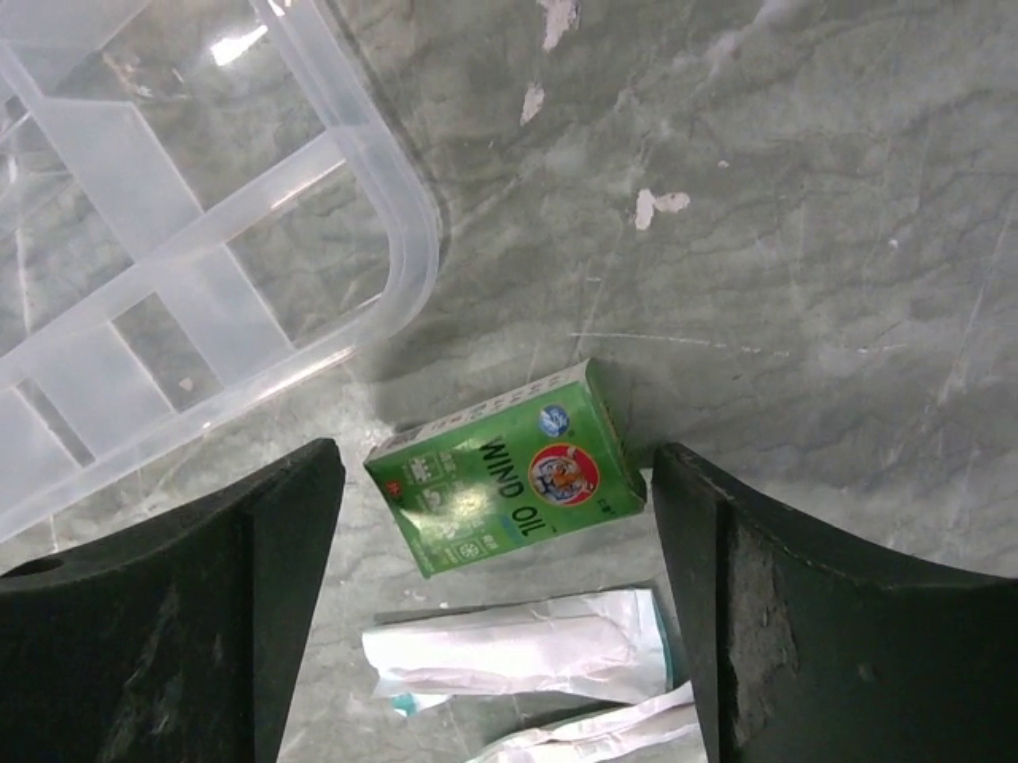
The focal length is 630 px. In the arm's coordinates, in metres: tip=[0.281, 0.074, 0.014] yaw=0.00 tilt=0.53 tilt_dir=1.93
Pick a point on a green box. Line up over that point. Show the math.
Green box: at (528, 468)
Going straight down, the gripper lands at: (508, 447)
Error right in the picture ≈ 0.009 m
Error up in the picture ≈ 0.005 m, after correcting for the viewing angle (in raw pixels, the point is below the landing spot)
Picture right, in the arm's axes = (cos(yaw), sin(yaw)) = (cos(0.00), sin(0.00)) = (1.000, 0.000)
Picture up, in the arm's axes = (-sin(yaw), cos(yaw)) = (0.000, 1.000)
Move = error right * picture right + error up * picture up = 0.009 * (1.000, 0.000) + 0.005 * (0.000, 1.000) = (0.009, 0.005) m
Goal = tip + move = (0.281, 0.074) + (0.009, 0.005) = (0.290, 0.079) m
Distance to move = sqrt(0.009^2 + 0.005^2) = 0.010 m
Already lined up (within 0.02 m)? 0.010 < 0.02, so yes
